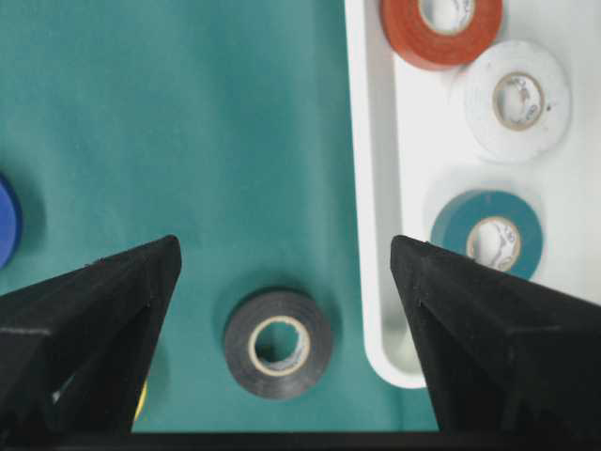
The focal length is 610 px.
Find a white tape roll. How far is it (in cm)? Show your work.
Location: (516, 91)
Edges: (493, 46), (538, 153)
Span in the image = sqrt((538 - 493)^2 + (153 - 46)^2) = 116 px
Actual span: about 7.3 cm
Depth = focal length * actual span / span in the image = 610 * 7.3 / 116 = 38.4 cm
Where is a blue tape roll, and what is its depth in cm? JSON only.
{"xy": [474, 206], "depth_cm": 38.1}
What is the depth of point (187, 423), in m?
0.374
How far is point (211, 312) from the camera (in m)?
0.372
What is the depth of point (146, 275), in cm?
12.6
